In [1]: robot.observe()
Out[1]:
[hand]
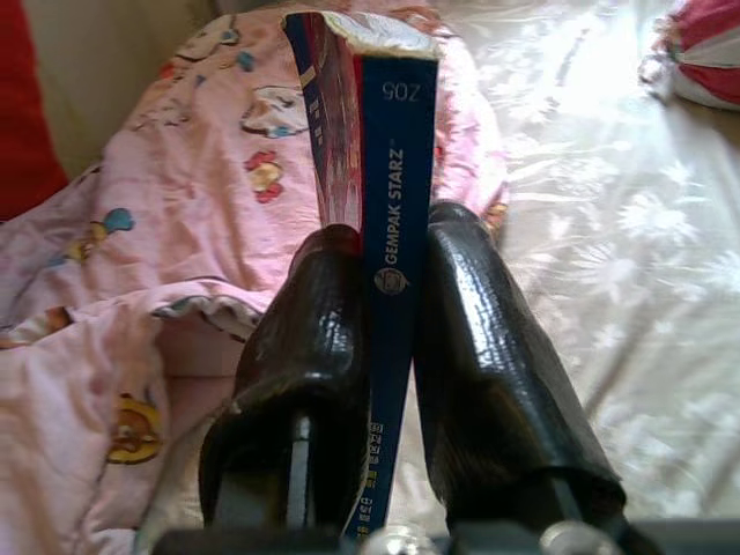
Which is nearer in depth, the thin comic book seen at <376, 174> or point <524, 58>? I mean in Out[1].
The thin comic book seen at <376, 174>.

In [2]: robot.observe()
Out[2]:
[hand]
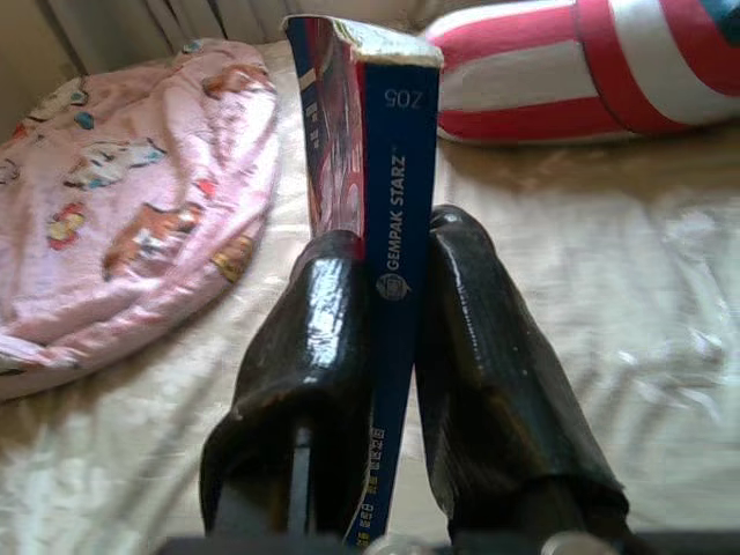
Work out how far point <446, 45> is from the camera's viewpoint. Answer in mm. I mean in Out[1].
Approximately 843 millimeters.

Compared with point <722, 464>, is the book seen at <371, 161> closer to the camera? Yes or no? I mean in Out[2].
Yes.

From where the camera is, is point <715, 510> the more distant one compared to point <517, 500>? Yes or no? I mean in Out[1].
Yes.

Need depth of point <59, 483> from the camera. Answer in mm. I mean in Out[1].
Approximately 380 millimeters.

